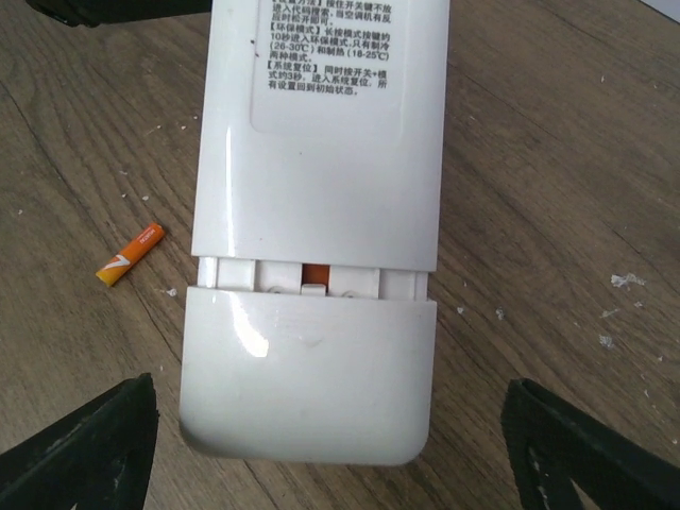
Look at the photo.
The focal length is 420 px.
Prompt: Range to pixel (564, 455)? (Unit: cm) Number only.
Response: 6.2

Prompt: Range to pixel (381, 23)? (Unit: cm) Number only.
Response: 8.7

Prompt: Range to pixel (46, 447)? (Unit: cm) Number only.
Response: 6.2

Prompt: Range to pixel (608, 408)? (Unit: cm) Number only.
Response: 22.2

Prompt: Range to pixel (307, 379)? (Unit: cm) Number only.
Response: 8.2

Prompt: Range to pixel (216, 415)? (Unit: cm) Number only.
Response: 8.3

